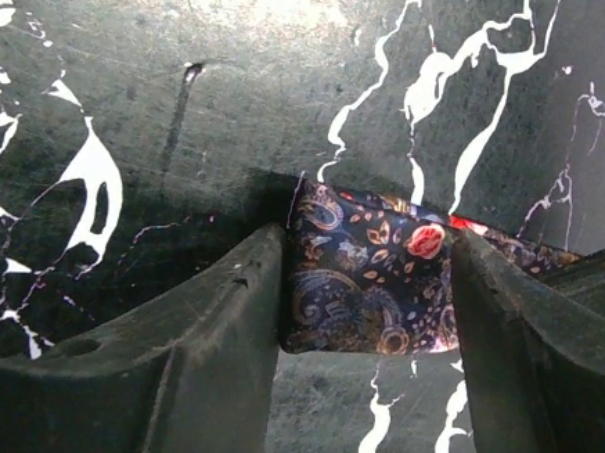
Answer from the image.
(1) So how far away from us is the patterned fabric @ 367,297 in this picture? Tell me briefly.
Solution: The depth is 14.7 centimetres.
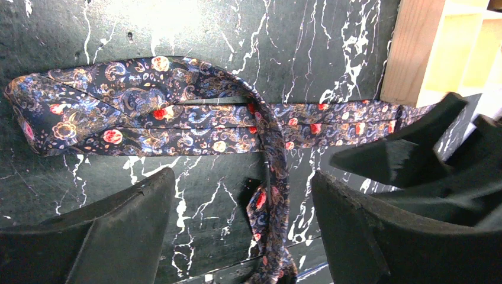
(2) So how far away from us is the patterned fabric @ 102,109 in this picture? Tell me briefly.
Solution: The depth is 14.5 centimetres.
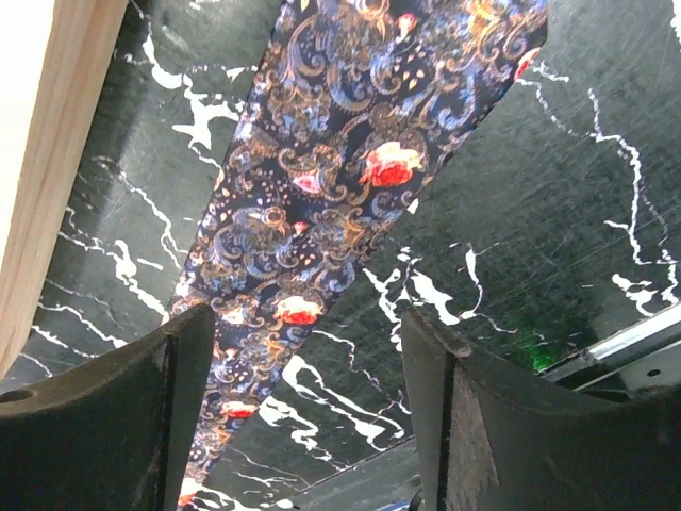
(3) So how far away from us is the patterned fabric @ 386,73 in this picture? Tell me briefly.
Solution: The depth is 15.3 centimetres.
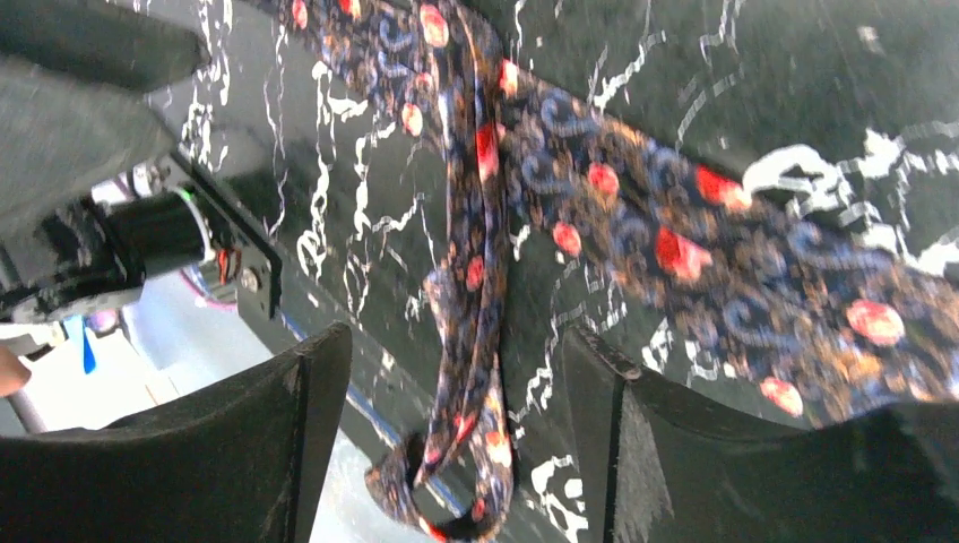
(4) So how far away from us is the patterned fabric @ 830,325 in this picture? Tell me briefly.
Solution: The depth is 14.0 centimetres.
